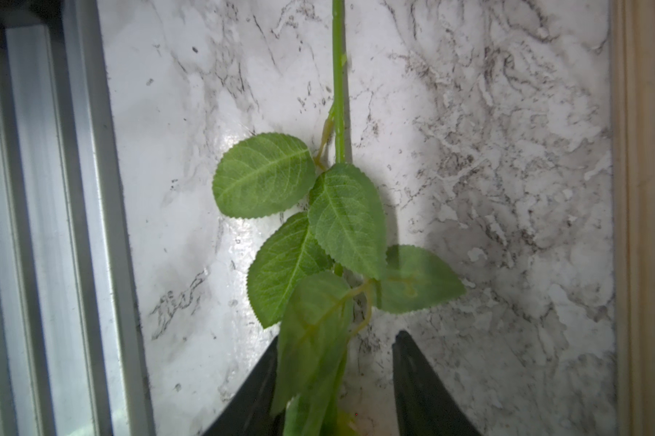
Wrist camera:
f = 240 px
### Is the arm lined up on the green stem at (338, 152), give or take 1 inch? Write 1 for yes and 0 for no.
0

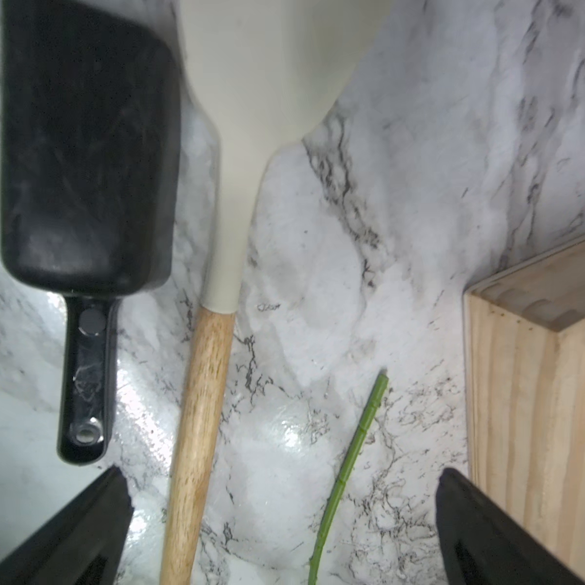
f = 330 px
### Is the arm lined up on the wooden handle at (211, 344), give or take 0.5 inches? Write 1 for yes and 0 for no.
0

